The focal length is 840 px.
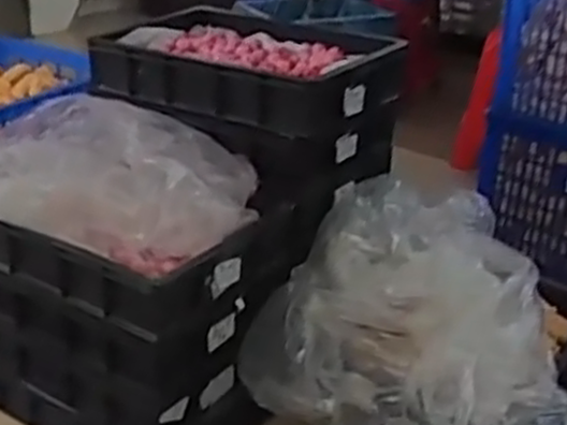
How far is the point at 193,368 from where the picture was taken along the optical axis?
1.495 m

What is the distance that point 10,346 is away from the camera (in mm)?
1612

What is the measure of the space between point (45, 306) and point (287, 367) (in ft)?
1.475

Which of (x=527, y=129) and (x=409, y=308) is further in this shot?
(x=527, y=129)

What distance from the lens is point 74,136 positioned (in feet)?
5.725

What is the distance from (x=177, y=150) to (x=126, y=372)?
0.423 metres

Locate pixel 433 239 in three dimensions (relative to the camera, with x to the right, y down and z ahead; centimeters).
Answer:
(29.3, 5.4, 164.5)

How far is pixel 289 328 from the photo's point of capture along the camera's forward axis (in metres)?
1.497

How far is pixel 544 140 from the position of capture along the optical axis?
2320 millimetres

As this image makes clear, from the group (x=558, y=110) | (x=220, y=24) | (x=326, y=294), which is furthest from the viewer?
(x=558, y=110)

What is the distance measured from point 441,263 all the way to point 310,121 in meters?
0.373

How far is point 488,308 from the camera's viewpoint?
1526 mm

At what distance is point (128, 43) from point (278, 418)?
86.5cm

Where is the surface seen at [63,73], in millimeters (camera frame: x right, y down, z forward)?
(-698, -442, 2655)

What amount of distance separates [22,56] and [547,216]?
170.5 cm

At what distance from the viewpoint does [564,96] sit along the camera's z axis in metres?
2.288

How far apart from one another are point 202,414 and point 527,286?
0.668 m

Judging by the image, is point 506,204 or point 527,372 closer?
point 527,372

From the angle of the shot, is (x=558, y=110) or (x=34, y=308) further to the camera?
(x=558, y=110)

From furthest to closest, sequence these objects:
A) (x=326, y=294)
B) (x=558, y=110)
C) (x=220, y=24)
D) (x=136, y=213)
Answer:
(x=558, y=110), (x=220, y=24), (x=326, y=294), (x=136, y=213)

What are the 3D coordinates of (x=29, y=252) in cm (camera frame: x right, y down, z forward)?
(-44.5, 7.1, 145.7)

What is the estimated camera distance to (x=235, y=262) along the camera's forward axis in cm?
150.3

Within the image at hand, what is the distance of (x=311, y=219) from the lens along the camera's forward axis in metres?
1.688
